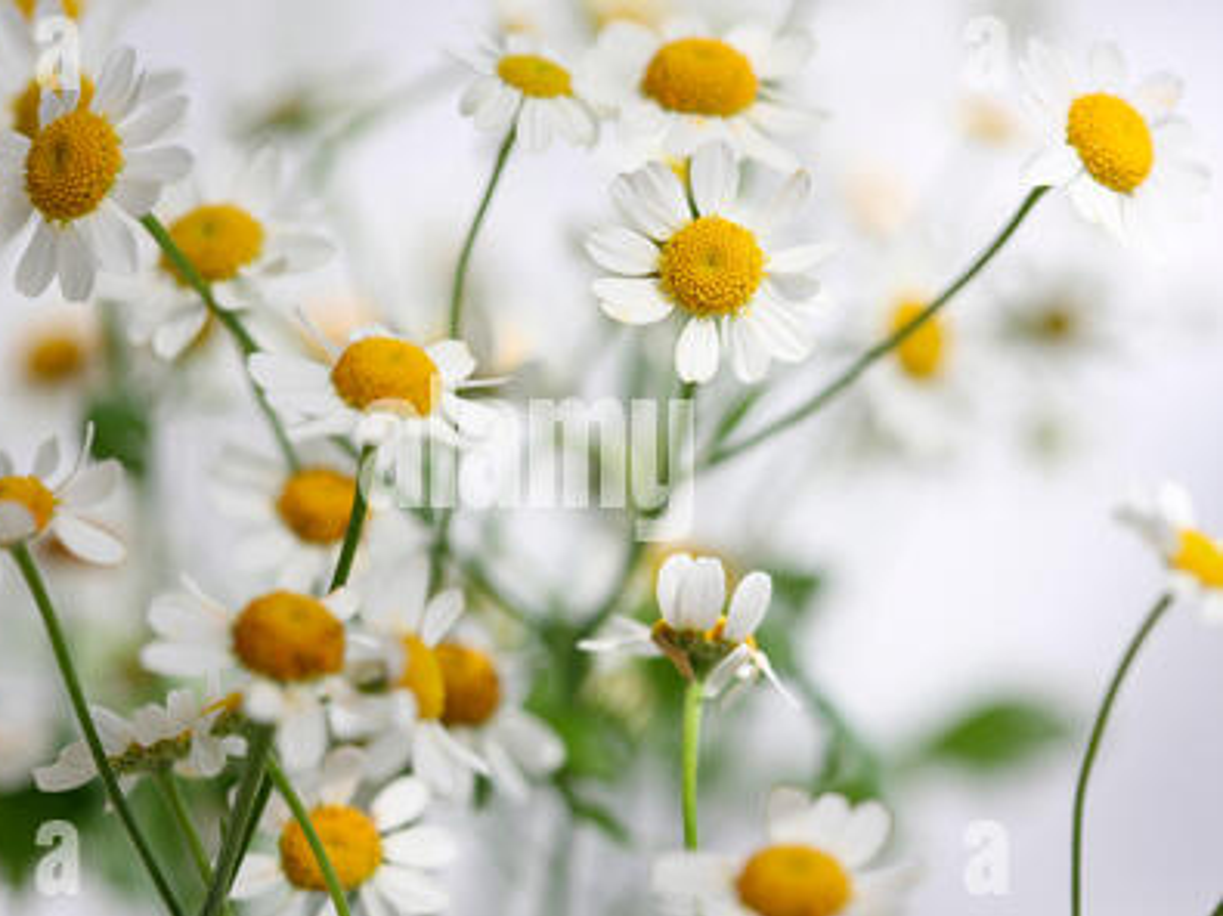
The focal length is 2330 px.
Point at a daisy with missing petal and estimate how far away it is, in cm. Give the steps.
Position in the image: (791, 871)
Edges: (654, 889), (908, 868)
Size in the image = sqrt((908 - 654)^2 + (889 - 868)^2) = 255 px
Actual size ≈ 1.9 cm
Depth = focal length * actual size / size in the image = 2330 * 1.9 / 255 = 17.4 cm
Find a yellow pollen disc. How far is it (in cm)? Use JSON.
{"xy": [701, 78], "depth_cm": 20.0}
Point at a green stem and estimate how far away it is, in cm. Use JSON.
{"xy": [91, 728], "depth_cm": 16.9}
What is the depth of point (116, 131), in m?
0.180
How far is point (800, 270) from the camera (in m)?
0.186
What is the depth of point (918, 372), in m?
0.268
